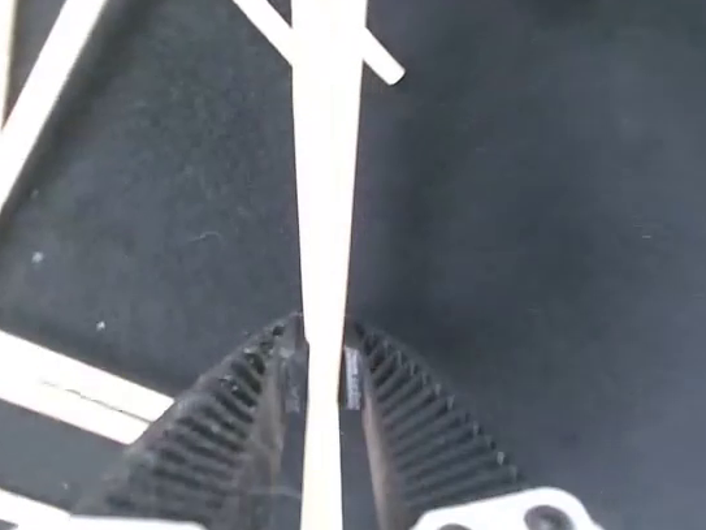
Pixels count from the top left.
Tell me which of the spot at [180, 464] and the spot at [154, 274] is more distant from the lens. The spot at [154, 274]
how far away is the spot at [180, 464] from the spot at [78, 469] 90 mm
How far does the spot at [31, 151] lie from the point of view of this shot? 138 mm
Estimate how far the spot at [555, 416] lies from the spot at [563, 380] in the physical scene. 12 mm
Identify the one closer to the camera: the spot at [78, 469] or the spot at [555, 416]. The spot at [78, 469]
What's the range from the camera to the spot at [563, 380]? 191 mm
The spot at [649, 225] is how far from the camera? 183 mm
